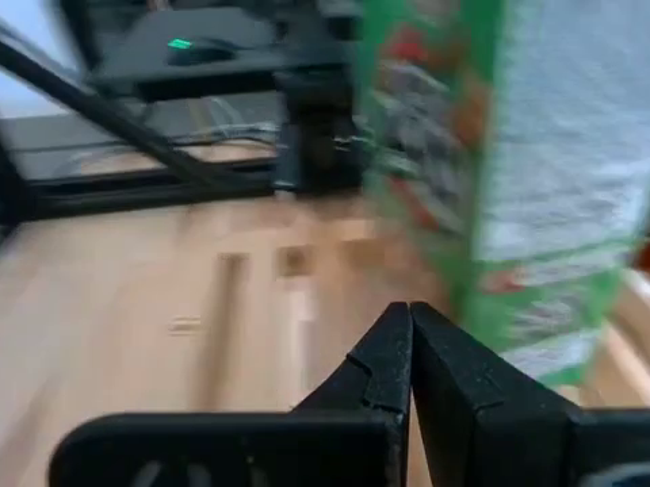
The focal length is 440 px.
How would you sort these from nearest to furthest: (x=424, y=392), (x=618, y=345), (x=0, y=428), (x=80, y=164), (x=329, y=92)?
(x=424, y=392) → (x=618, y=345) → (x=0, y=428) → (x=329, y=92) → (x=80, y=164)

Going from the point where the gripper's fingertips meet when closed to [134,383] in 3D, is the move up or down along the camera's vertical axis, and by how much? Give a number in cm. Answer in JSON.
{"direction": "down", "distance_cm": 9.1}

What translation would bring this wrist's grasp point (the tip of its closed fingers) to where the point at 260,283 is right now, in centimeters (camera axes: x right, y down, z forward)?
(-4.8, -0.2, 8.0)

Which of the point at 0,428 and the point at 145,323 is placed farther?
the point at 145,323

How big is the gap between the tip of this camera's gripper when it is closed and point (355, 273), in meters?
0.08

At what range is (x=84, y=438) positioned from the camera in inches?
1.43

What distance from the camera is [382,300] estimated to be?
16.8cm

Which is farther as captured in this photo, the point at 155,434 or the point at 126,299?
the point at 126,299

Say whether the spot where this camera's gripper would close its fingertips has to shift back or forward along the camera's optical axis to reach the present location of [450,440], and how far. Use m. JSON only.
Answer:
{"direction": "back", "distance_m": 0.039}

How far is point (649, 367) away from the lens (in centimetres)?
13.1

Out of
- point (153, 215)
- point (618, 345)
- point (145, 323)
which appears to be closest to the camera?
point (618, 345)

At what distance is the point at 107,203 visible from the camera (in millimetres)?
577

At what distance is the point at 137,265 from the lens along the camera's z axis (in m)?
0.48

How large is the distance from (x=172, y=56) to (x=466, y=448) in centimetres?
100.7

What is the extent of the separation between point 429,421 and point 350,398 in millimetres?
29

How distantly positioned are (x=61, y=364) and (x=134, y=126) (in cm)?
27.5

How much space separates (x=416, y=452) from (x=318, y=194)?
47.2 cm

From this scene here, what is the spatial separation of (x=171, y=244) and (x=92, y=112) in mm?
168

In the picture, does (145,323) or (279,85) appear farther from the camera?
(279,85)

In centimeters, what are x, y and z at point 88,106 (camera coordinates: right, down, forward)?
(-25.9, -15.2, 50.8)

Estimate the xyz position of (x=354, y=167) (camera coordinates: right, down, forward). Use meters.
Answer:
(0.038, -0.097, 0.553)

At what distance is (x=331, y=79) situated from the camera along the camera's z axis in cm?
48.0

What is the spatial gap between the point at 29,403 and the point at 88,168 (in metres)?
0.40

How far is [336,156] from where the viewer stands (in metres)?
0.55

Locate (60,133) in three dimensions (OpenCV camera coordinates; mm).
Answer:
(-386, -162, 679)

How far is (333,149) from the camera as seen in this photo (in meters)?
0.54

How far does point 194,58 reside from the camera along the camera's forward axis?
0.91 metres
